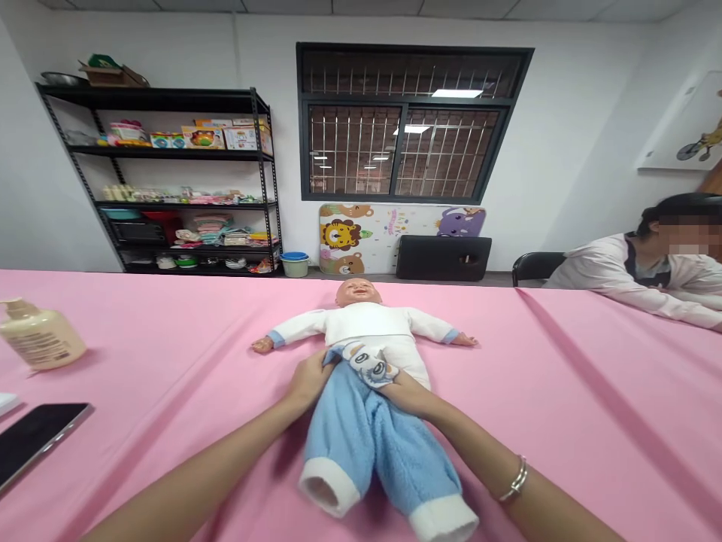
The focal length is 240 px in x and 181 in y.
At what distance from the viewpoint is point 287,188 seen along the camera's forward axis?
6.923 feet

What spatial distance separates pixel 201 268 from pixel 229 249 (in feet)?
1.56

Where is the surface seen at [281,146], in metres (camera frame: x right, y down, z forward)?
(-0.671, -1.386, 1.949)

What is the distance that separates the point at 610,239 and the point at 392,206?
158.8cm

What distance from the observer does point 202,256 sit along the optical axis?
2258 mm

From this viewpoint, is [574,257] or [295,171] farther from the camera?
[295,171]

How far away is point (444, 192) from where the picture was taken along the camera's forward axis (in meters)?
2.54

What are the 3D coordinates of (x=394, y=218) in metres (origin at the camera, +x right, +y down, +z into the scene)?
(0.316, -0.677, 2.364)

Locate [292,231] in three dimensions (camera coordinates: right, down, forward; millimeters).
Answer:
(-689, -525, 2321)

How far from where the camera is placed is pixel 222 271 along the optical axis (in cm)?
229.3

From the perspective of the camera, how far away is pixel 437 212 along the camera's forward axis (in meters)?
2.46

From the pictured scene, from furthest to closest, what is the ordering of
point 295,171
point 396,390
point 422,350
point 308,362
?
point 295,171 → point 422,350 → point 308,362 → point 396,390

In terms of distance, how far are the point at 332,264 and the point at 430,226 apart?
1.10 meters

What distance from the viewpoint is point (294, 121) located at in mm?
1857

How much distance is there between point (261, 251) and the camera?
2186mm

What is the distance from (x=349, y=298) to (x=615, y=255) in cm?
107.1

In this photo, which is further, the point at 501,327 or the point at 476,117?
the point at 476,117

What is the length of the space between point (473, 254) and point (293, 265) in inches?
73.30

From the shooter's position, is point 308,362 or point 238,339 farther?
point 238,339

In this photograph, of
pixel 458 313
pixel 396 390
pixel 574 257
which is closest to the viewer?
pixel 396 390

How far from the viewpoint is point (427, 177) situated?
2.48 meters

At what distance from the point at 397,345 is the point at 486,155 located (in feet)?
8.58

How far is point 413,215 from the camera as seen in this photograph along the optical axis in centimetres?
241.7
